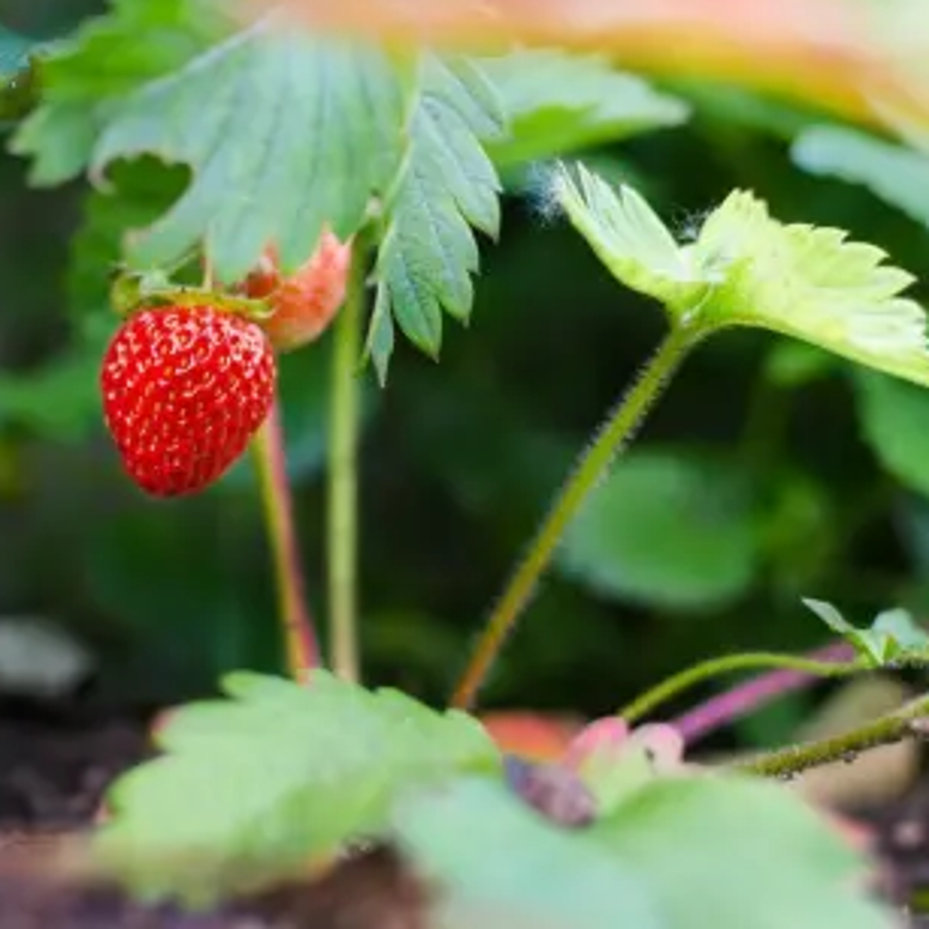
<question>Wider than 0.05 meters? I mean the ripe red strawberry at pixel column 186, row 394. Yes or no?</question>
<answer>no</answer>
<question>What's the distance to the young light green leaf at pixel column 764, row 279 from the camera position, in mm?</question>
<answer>about 360 millimeters</answer>
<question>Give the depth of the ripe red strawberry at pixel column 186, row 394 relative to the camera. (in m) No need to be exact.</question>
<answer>about 0.37 meters</answer>
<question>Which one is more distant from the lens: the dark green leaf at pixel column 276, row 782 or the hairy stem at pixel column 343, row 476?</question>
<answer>the hairy stem</answer>
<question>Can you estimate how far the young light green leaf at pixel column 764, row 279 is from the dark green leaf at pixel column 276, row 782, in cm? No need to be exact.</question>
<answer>about 9 centimeters</answer>
